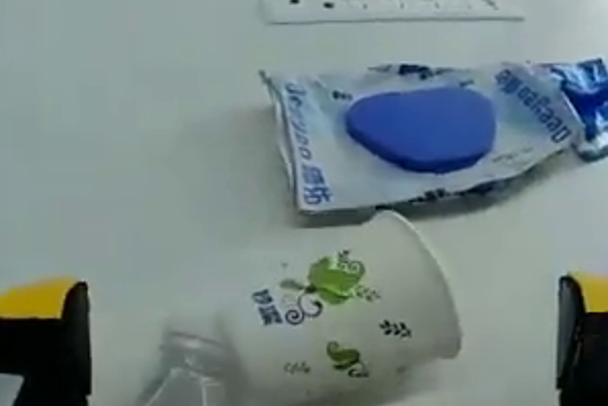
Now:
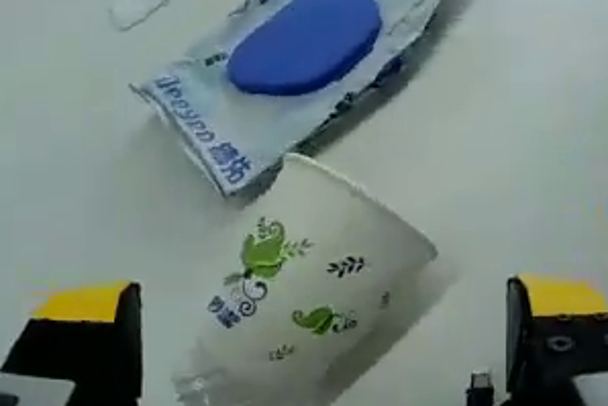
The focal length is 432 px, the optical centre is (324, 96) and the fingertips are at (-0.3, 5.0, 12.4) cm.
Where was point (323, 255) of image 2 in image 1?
[384, 310]
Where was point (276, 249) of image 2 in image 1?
[349, 284]
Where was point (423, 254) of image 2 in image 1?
[448, 350]
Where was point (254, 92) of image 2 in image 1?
[359, 142]
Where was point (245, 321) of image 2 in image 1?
[286, 326]
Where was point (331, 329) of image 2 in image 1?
[347, 371]
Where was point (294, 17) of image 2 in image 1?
[422, 102]
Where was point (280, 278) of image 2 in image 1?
[338, 309]
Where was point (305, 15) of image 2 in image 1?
[431, 105]
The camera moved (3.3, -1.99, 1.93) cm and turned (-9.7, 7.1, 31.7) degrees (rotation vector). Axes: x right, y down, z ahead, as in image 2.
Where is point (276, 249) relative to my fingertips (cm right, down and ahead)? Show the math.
Match in image 1: (349, 284)
Lens distortion: too large to triangulate
Depth ≈ 13.9 cm
Right of the camera ≈ -1.6 cm
Down from the camera ≈ 5.2 cm
Offset = (right, down, depth) − fingertips = (-1.6, 5.2, 13.9) − (-0.3, 5.0, 12.4) = (-1.3, 0.2, 1.5) cm
Between the fingers? maybe
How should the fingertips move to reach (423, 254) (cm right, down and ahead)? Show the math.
Match in image 1: (448, 350)
Lens distortion: too large to triangulate
Depth ≈ 14.6 cm
Right of the camera ≈ 3.6 cm
Down from the camera ≈ 5.7 cm
Offset = (right, down, depth) − fingertips = (3.6, 5.7, 14.6) − (-0.3, 5.0, 12.4) = (3.9, 0.7, 2.2) cm
Between the fingers? no
